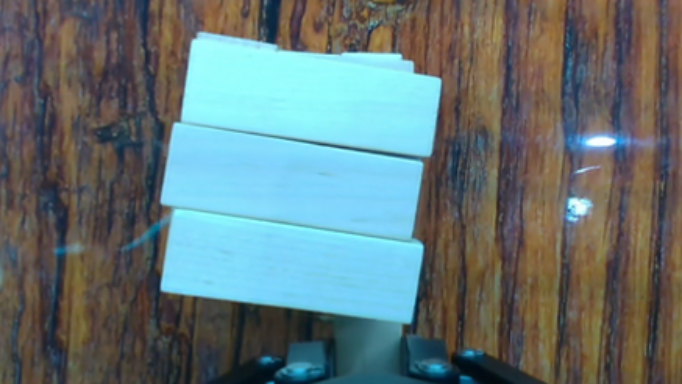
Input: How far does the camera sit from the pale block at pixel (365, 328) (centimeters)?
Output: Approximately 22.0 centimeters
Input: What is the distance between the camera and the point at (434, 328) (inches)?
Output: Approximately 12.1 inches
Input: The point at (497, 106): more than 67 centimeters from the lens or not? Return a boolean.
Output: False
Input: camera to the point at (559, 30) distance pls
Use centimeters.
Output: Approximately 30.0 centimeters
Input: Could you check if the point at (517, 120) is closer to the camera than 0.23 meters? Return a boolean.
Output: False
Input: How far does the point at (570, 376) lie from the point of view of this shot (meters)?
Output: Approximately 0.311 meters
